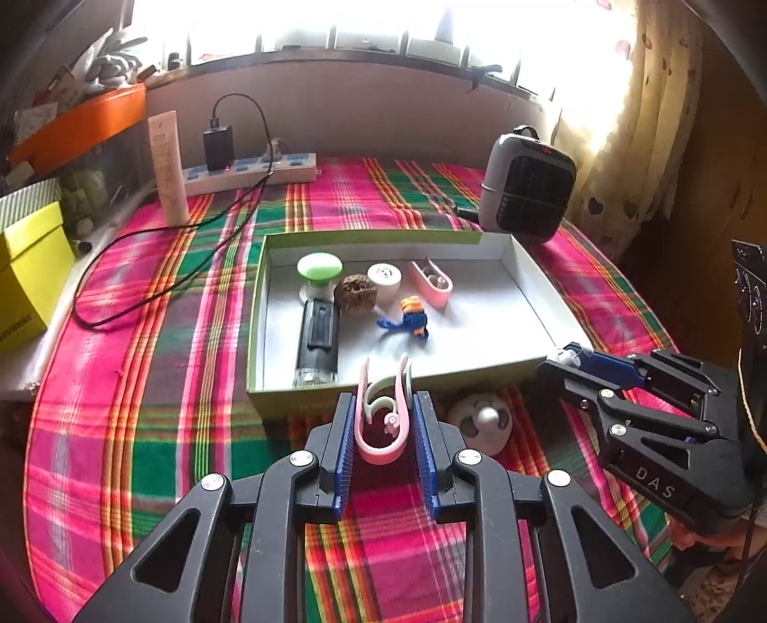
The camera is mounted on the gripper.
To grasp the green-capped knob, the gripper must open about 3.2 centimeters.
A string stretched from the green-capped knob at <315, 267> to the walnut at <355, 293> would measure 3.6 centimeters.
Width-wise, the walnut comes in at 3.0 centimeters.
Measured from the camera, the farther of the green-capped knob and the pink clip at <435, 286> is the pink clip.
